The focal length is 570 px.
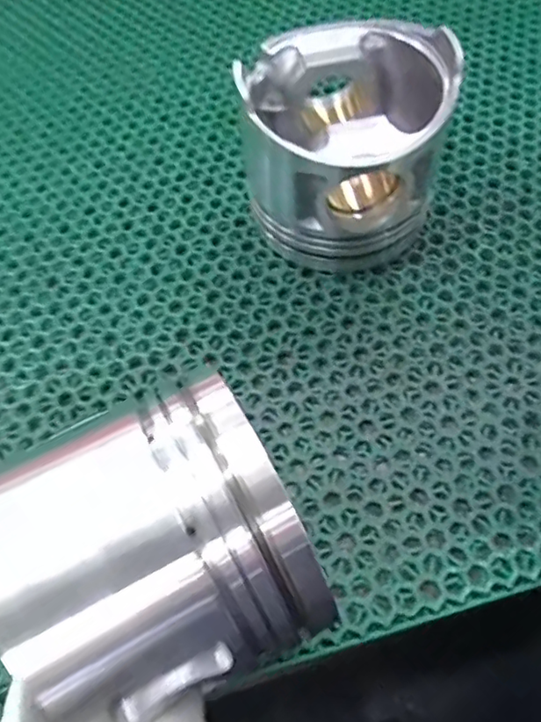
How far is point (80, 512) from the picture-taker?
180 mm

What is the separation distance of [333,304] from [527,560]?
0.168 m

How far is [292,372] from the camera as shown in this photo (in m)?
0.321

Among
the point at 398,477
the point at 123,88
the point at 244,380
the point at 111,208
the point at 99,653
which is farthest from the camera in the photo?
the point at 123,88

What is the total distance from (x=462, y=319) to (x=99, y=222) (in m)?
0.237

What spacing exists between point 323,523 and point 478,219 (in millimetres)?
214

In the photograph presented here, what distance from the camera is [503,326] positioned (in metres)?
0.325

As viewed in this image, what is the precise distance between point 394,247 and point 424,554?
180mm

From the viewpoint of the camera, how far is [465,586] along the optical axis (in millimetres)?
265

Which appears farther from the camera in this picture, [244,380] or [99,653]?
[244,380]

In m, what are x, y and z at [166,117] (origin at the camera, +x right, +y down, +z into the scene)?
(-0.076, -0.178, 0.419)

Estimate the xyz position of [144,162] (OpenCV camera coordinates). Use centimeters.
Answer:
(-8.8, -13.8, 40.1)

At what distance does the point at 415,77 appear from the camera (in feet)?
1.047

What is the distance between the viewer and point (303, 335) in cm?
33.1

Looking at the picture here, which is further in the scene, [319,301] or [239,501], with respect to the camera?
[319,301]

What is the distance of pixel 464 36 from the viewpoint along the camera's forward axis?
0.452m

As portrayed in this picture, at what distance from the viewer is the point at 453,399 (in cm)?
30.9

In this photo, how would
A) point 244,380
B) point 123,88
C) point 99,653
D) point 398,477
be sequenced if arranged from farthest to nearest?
1. point 123,88
2. point 244,380
3. point 398,477
4. point 99,653

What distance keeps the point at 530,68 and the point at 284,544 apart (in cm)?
41.5

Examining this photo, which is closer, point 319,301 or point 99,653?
point 99,653

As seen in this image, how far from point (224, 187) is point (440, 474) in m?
0.232

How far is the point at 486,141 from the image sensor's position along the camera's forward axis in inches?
15.38

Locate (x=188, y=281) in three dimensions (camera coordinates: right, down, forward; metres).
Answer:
(-0.051, -0.049, 0.353)
